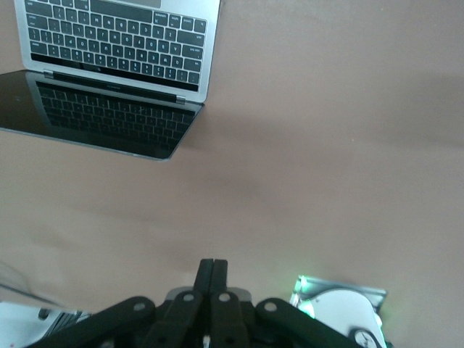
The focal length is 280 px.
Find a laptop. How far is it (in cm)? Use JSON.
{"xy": [117, 76], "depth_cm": 45.1}
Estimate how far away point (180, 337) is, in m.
0.087
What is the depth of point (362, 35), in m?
0.406
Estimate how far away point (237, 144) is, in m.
0.489
